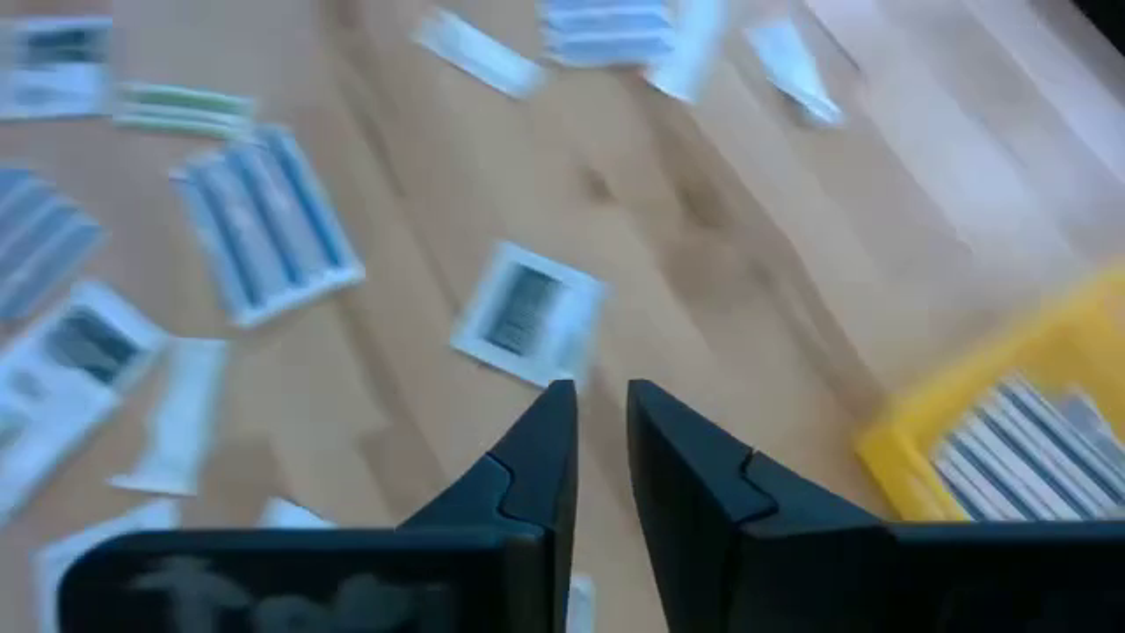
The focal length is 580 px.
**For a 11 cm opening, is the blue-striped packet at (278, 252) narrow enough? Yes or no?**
Yes.

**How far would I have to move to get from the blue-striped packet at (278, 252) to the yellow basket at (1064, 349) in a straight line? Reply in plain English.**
The 3D distance between the blue-striped packet at (278, 252) and the yellow basket at (1064, 349) comes to 33.9 cm.

